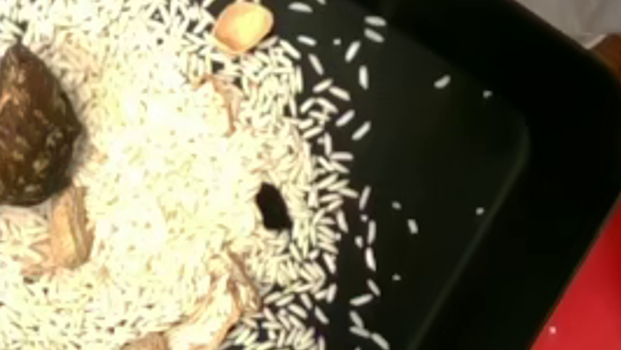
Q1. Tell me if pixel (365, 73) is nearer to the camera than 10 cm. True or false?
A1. false

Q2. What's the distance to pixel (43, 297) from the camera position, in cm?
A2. 21.2 cm

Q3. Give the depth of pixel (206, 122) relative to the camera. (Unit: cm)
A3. 21.4 cm

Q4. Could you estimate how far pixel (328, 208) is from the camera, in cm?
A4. 22.8 cm

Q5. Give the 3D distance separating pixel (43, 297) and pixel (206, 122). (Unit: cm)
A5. 6.9 cm

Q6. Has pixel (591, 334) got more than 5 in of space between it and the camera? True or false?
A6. true

